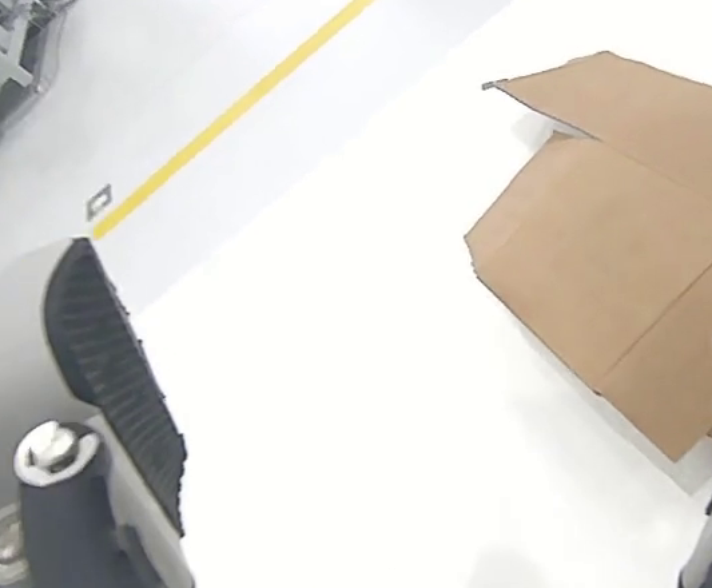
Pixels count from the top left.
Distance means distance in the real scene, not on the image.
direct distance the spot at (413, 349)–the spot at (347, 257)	0.088 meters
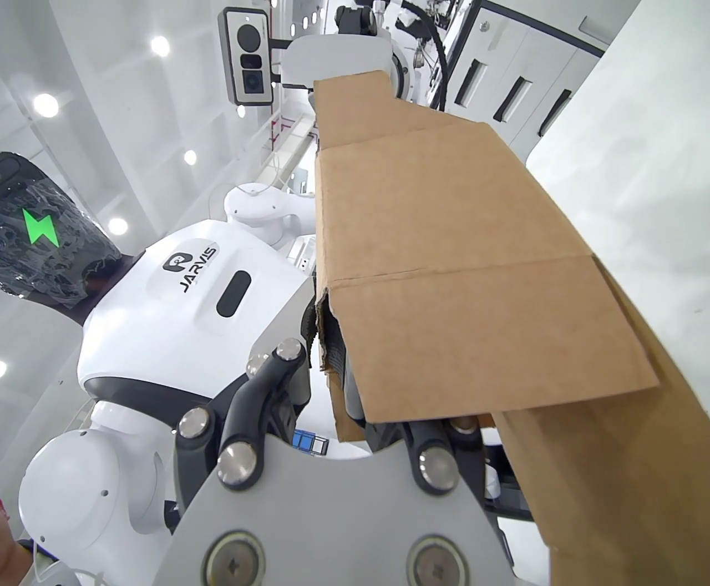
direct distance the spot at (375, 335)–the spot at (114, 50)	5.038 meters
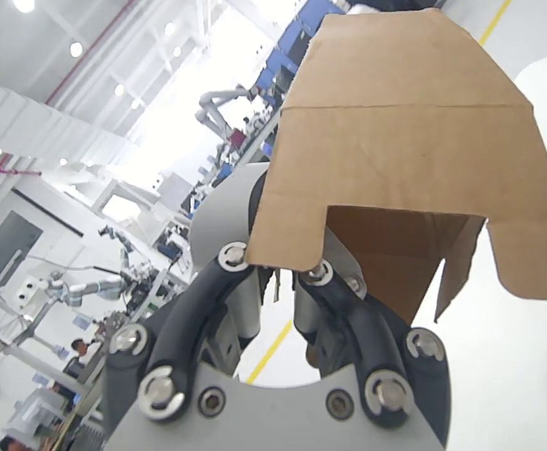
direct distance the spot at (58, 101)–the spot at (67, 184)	2.202 meters
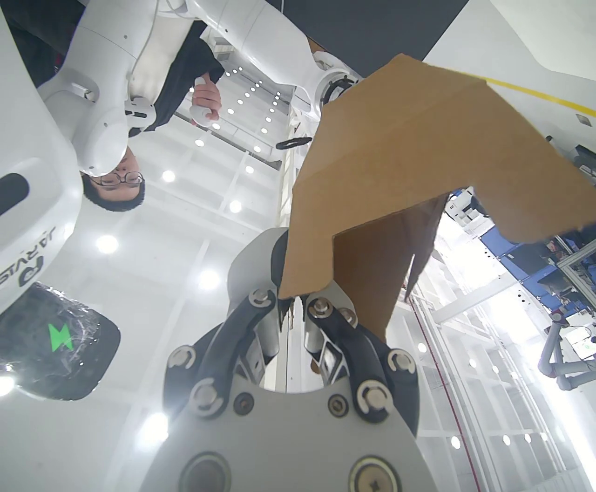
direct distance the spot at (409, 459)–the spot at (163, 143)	8.387 meters
